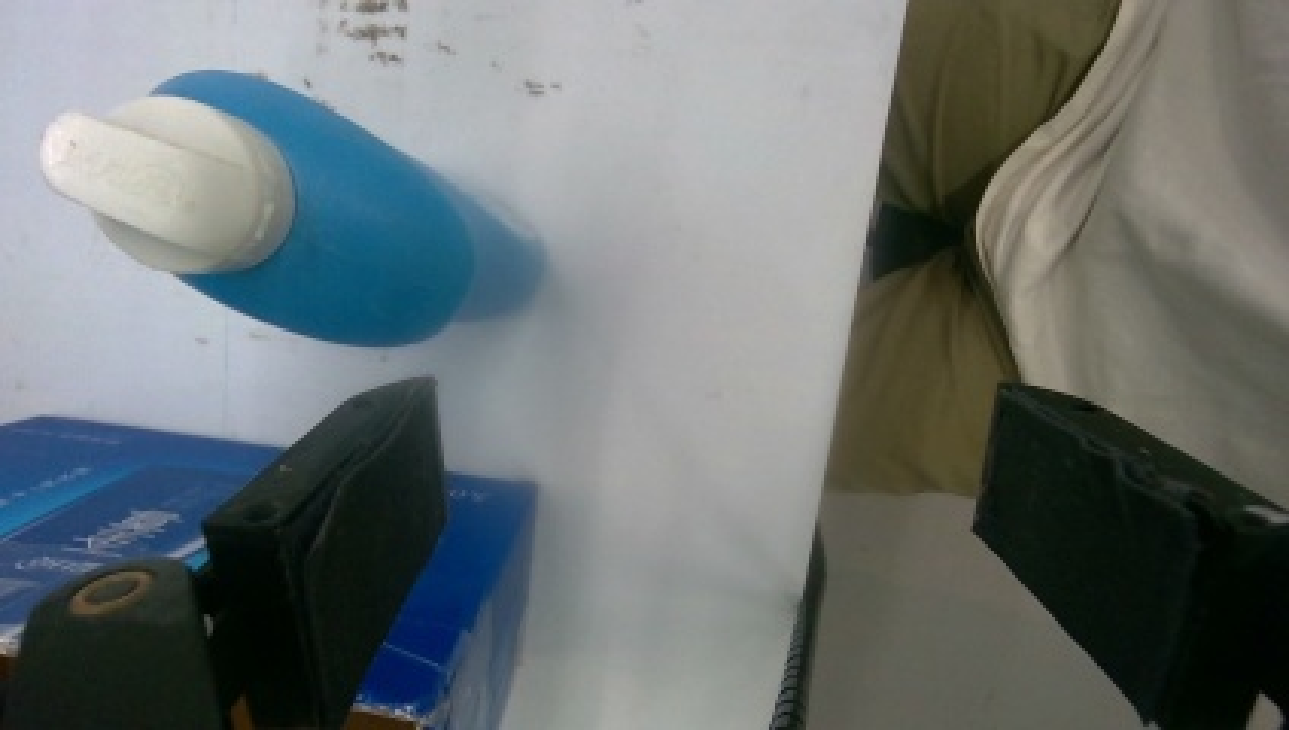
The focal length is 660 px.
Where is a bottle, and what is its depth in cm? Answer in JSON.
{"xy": [238, 187], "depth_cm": 12.4}
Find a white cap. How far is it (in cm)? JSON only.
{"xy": [171, 168], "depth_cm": 11.8}
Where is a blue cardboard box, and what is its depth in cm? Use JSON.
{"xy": [110, 488], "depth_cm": 24.9}
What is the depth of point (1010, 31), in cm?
39.9
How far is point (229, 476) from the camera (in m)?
0.278
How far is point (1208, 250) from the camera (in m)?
0.309
